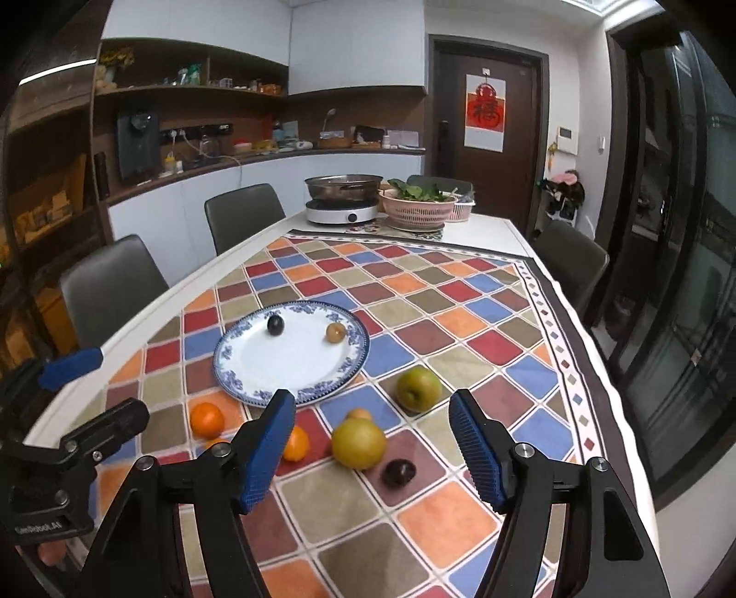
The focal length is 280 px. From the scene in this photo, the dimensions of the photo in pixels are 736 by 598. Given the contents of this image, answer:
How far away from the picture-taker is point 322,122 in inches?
75.50

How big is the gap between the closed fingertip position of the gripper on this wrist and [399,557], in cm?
16.5

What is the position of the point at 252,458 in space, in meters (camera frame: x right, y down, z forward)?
(-0.036, 0.043, 0.073)

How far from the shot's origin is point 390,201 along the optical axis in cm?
76.7

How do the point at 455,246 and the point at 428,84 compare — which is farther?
the point at 428,84

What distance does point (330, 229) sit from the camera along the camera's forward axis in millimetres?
857

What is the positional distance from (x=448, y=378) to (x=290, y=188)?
1.869 metres

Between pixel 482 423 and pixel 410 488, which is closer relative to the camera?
pixel 482 423

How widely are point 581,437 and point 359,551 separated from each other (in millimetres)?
277

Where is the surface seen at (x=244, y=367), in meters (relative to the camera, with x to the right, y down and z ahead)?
(-0.170, 0.067, 0.347)

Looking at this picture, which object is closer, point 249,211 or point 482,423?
point 482,423

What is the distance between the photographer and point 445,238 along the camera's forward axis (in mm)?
797

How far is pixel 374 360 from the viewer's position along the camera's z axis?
371 mm

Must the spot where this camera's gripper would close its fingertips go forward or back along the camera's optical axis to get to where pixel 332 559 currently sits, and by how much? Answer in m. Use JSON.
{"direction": "forward", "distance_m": 0.037}

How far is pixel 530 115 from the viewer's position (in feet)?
5.354

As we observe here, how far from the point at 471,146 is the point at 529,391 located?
230.0 cm

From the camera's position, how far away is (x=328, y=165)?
1.884m

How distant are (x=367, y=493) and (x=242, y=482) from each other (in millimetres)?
197

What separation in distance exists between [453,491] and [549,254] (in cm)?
76.5

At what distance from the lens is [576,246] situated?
0.621 m

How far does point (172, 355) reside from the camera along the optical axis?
0.361m

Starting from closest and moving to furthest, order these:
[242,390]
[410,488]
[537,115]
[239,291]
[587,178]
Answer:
1. [410,488]
2. [242,390]
3. [239,291]
4. [587,178]
5. [537,115]

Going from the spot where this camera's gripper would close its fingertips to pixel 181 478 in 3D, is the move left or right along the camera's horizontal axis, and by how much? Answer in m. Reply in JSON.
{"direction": "left", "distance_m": 0.059}

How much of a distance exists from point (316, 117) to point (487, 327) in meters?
2.318

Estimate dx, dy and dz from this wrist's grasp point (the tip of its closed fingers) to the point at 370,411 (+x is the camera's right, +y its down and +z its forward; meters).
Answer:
(-0.004, 0.067, 0.174)

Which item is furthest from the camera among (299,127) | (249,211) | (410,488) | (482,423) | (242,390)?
(299,127)

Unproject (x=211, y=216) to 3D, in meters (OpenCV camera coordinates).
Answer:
(-0.562, -0.350, 0.833)
